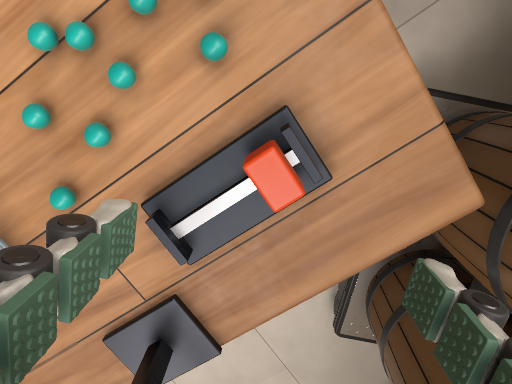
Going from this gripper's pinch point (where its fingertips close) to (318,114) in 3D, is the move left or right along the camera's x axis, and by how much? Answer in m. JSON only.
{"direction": "right", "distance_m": 0.057}

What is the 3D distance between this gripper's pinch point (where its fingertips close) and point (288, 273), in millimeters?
281

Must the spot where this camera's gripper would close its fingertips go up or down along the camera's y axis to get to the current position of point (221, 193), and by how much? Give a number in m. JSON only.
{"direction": "up", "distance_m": 0.024}

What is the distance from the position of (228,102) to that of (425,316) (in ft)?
0.922

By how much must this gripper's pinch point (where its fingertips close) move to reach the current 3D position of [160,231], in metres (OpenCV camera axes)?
(-0.105, 0.015, 0.210)

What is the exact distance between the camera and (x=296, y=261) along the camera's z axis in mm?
412

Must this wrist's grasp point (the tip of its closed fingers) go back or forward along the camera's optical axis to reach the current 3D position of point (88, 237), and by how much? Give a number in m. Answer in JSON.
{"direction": "back", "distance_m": 0.037}

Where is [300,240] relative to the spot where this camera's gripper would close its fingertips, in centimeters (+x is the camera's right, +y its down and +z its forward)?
(4.4, 3.0, 25.6)

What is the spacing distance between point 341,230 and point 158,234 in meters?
0.201

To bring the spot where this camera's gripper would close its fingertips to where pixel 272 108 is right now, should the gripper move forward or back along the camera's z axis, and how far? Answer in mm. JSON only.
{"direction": "forward", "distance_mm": 211}

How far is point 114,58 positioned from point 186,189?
0.148 meters

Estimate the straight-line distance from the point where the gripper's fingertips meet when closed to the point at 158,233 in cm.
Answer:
23.7

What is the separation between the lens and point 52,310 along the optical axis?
3.58 inches

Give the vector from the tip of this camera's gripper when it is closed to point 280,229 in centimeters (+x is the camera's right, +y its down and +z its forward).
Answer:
(2.1, 1.7, 25.3)

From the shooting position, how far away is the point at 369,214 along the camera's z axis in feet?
1.278

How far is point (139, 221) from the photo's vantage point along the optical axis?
15.91 inches

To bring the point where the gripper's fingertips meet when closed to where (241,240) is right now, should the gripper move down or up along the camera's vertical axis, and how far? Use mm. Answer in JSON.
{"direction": "down", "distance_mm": 31}

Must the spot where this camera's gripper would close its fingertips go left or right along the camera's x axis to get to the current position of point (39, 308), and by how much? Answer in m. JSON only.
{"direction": "left", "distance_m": 0.061}

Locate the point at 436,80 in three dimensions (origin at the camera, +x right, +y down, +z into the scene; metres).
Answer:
(0.553, -0.341, 1.072)

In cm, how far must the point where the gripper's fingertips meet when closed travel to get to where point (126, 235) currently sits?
6.0
